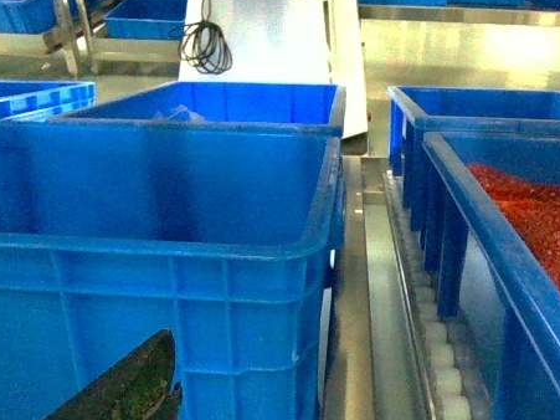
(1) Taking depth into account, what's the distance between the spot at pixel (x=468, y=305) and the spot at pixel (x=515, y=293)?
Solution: 20.1 centimetres
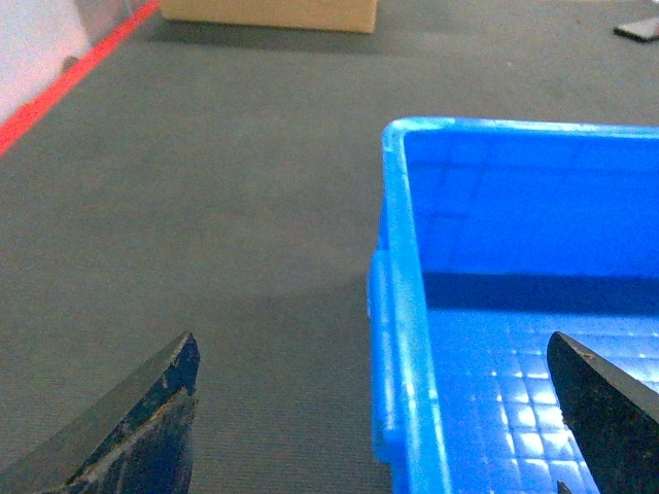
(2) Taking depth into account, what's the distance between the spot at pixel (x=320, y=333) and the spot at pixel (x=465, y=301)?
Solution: 14.1 centimetres
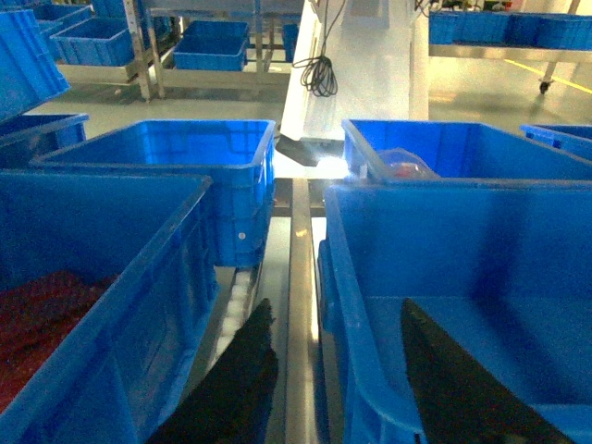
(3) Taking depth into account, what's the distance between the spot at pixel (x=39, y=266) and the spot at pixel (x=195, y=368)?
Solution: 29.5 centimetres
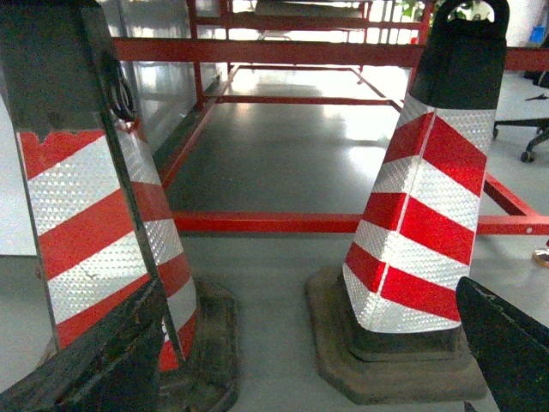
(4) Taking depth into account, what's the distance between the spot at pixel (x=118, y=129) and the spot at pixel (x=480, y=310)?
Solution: 42.4 centimetres
